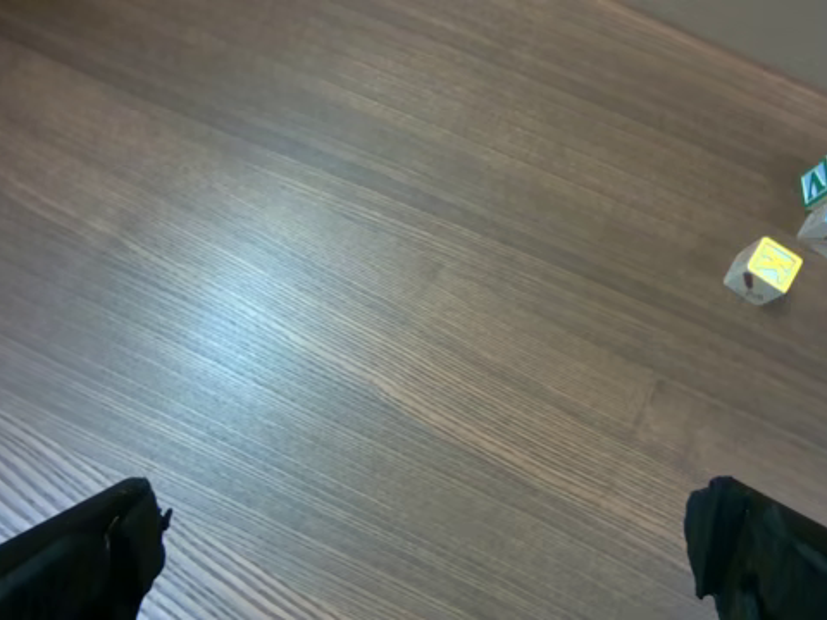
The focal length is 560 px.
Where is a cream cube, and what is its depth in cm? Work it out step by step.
Position in the image: (764, 269)
Opposite edges: (746, 298), (780, 244)
Apparent span = sqrt((780 - 746)**2 + (298 - 244)**2) = 64 px
True span ~ 4.1 cm
Depth = focal length * true span / apparent span = 560 * 4.1 / 64 = 35.9 cm
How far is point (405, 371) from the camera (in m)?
0.369
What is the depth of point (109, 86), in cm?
42.5
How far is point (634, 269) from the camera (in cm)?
39.8
